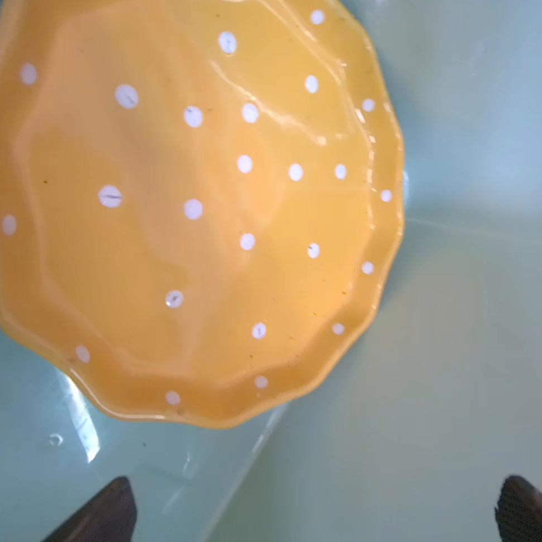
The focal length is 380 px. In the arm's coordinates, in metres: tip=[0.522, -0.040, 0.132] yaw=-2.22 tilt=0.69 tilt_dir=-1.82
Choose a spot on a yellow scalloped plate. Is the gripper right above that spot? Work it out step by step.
Yellow scalloped plate: at (178, 147)
Where the gripper would land: (179, 359)
Error right in the picture ≈ 0.006 m
Error up in the picture ≈ 0.088 m
Picture right, in the arm's axes = (cos(yaw), sin(yaw)) = (cos(-2.22), sin(-2.22)) = (-0.605, -0.797)
Picture up, in the arm's axes = (-sin(yaw), cos(yaw)) = (0.797, -0.605)
Move = error right * picture right + error up * picture up = 0.006 * (-0.605, -0.797) + 0.088 * (0.797, -0.605) = (0.067, -0.058) m
Target = tip + move = (0.522, -0.040) + (0.067, -0.058) = (0.589, -0.098) m
Distance to move = sqrt(0.067^2 + (-0.058)^2) = 0.089 m
Lined up (within 0.02 m)? 0.089 >= 0.02, so no
